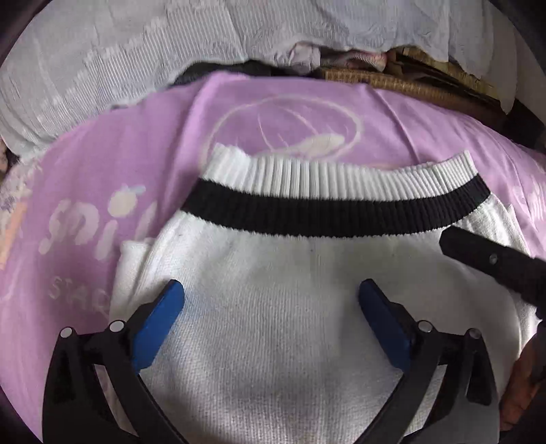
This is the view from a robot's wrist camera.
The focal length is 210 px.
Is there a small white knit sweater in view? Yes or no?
Yes
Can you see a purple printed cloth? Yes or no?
Yes
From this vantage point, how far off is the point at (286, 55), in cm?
31.8 centimetres
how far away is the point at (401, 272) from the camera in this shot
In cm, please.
10.3 centimetres
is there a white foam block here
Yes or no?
No
